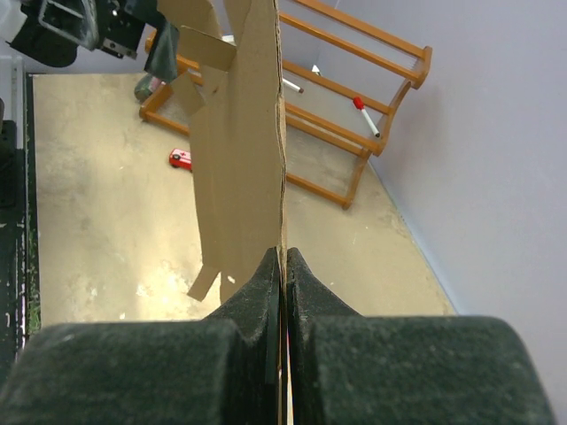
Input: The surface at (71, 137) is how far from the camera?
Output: Around 69.1cm
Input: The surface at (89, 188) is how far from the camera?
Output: Around 64.3cm
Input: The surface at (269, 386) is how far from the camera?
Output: Around 6.3cm
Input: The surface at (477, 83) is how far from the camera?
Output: Around 60.5cm
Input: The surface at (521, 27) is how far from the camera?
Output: Around 52.9cm
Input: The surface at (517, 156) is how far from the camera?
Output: Around 56.4cm
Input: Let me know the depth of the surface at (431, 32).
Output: Around 67.0cm
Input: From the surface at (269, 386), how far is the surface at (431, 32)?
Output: Around 77.5cm
